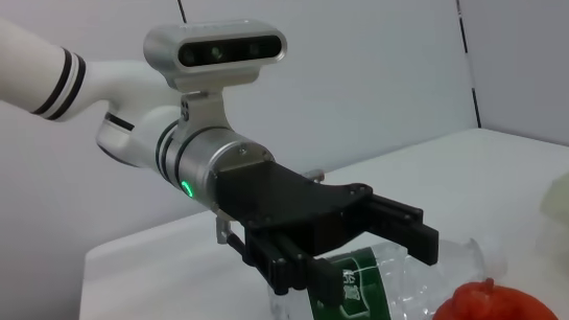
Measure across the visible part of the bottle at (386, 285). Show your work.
True size ≈ 20.6 cm
Endpoints: (274, 317), (503, 254)
Size in pixels = √((503 − 274)² + (317 − 254)²) = 238 px
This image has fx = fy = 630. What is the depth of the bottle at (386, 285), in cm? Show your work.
Depth = focal length × true size / size in pixels = 630 × 20.6 / 238 = 54.5 cm
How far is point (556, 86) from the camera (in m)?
0.798
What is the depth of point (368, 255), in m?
0.478
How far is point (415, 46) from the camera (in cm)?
95.7
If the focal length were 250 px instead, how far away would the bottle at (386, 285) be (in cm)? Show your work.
Depth = focal length × true size / size in pixels = 250 × 20.6 / 238 = 21.6 cm
